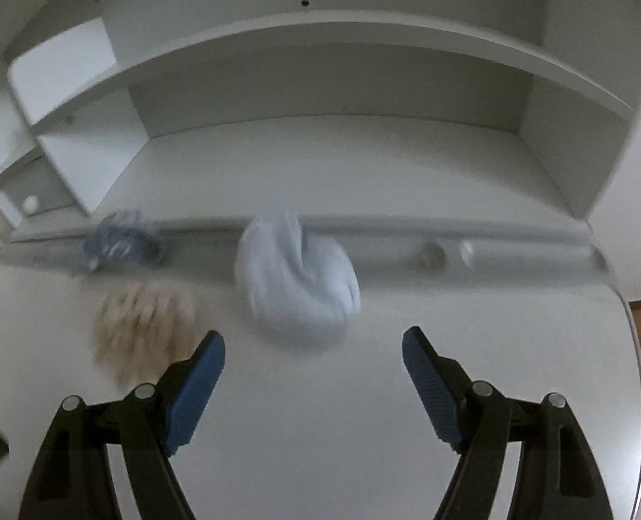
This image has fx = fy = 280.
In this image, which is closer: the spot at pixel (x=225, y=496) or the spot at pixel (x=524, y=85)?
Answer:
The spot at pixel (x=225, y=496)
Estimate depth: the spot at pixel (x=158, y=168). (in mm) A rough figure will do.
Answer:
251 mm
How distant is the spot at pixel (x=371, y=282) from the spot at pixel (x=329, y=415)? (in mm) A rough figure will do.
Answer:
77 mm
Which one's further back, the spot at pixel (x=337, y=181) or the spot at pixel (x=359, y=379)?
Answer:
The spot at pixel (x=337, y=181)
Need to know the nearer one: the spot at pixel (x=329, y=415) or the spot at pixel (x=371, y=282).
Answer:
The spot at pixel (x=329, y=415)
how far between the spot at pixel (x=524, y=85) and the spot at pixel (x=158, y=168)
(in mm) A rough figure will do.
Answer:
411 mm
